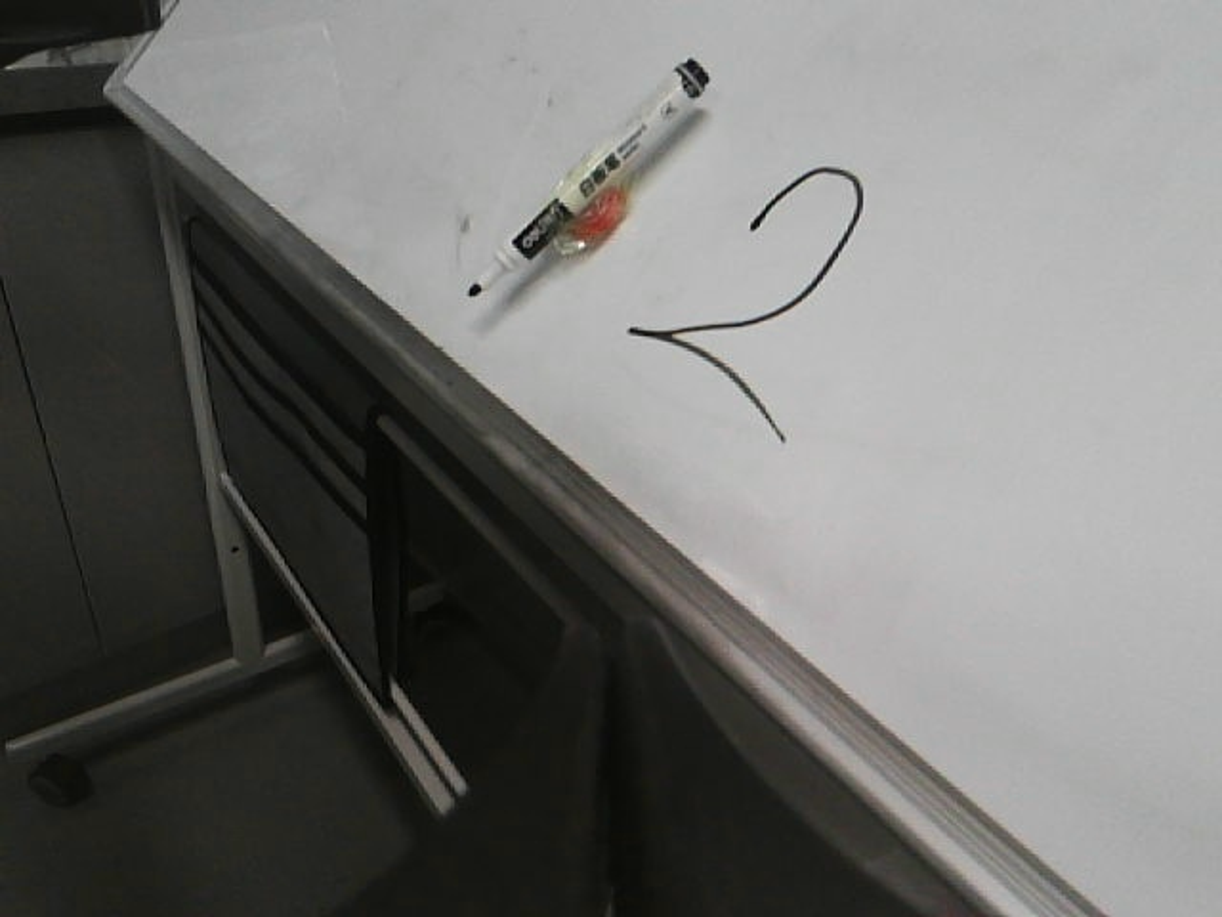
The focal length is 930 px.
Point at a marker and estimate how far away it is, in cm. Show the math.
Position in the image: (608, 163)
Endpoints: (471, 295), (704, 71)
Size in the image = √((704 - 471)² + (295 - 71)²) = 323 px
True size ≈ 13.5 cm
Depth = focal length · true size / size in the image = 930 · 13.5 / 323 = 38.9 cm
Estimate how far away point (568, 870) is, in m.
0.07
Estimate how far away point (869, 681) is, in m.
0.28
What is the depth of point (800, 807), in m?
0.31
